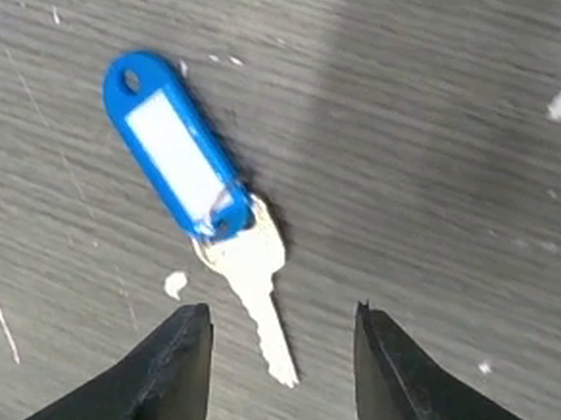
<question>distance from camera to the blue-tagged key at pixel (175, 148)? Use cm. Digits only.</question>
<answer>17.2</answer>
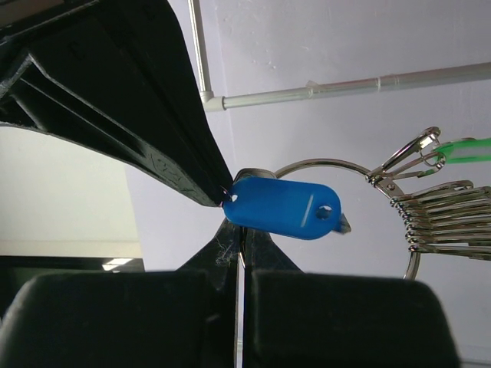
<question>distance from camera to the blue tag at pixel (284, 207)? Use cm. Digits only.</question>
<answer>11.5</answer>
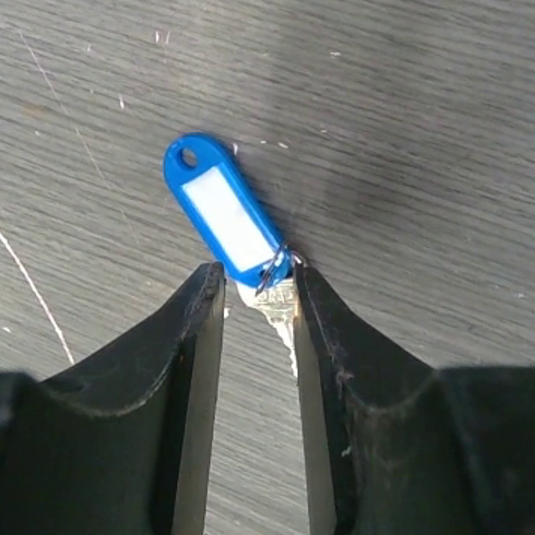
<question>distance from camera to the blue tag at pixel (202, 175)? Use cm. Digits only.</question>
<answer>15.9</answer>
